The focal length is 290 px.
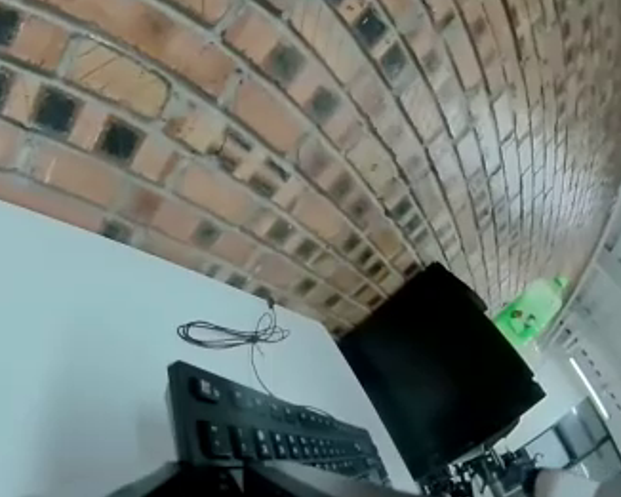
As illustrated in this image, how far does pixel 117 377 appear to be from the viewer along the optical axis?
0.181 meters

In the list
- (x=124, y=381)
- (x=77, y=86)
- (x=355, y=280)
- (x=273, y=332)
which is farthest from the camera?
(x=355, y=280)

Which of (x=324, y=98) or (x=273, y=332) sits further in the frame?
(x=273, y=332)

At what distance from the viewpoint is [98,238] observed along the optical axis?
0.305 m

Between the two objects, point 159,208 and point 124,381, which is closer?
point 124,381

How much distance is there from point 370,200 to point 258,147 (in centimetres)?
24.0

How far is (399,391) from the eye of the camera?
2.152 ft

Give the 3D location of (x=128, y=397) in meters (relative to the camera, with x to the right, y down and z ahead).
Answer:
(-0.142, 0.117, 0.176)

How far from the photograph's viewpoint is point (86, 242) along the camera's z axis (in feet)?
0.923

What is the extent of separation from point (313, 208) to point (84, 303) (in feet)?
1.203

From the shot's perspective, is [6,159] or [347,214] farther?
[347,214]

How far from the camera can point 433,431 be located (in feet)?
1.869

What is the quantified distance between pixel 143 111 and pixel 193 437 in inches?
12.84

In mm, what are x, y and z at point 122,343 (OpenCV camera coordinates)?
(-169, 83, 213)

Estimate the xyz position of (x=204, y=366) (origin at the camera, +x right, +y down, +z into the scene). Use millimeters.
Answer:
(-110, 127, 277)

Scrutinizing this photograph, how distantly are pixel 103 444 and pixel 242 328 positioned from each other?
0.928ft

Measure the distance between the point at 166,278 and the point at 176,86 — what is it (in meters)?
0.238

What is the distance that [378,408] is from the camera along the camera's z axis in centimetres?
65.8

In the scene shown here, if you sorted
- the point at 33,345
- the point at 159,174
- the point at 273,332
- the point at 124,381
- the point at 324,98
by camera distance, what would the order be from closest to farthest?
the point at 33,345
the point at 124,381
the point at 159,174
the point at 324,98
the point at 273,332

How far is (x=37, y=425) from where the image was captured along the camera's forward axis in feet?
0.331

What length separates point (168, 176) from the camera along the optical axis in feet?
1.089

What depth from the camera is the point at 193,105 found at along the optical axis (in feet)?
1.004

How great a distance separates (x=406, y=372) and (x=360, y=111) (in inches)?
21.87
